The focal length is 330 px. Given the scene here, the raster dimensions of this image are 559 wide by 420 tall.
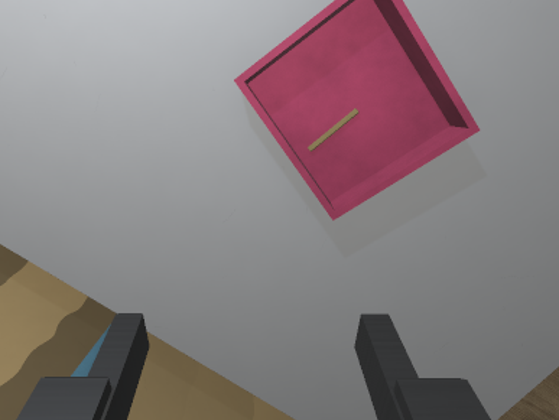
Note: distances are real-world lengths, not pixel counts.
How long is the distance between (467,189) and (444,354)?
0.216 meters

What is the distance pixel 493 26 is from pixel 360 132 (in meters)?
0.158

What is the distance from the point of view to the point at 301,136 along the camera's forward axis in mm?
366

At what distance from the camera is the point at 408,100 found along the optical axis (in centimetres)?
35.5

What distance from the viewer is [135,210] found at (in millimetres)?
397

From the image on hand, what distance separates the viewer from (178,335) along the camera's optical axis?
0.454 metres

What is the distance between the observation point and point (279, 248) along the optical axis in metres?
0.413

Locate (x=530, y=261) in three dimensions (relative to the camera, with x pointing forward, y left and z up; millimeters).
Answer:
(416, -286, -58)

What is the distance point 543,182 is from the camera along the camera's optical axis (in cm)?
38.6

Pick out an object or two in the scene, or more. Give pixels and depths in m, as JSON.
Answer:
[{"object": "tray", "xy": [366, 78], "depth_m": 0.348}]

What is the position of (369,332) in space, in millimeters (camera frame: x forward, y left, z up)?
(125, -31, -43)

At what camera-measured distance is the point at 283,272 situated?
422 millimetres

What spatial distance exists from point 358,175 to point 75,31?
356mm

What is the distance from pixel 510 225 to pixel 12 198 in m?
0.604

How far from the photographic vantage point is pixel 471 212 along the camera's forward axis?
397 millimetres
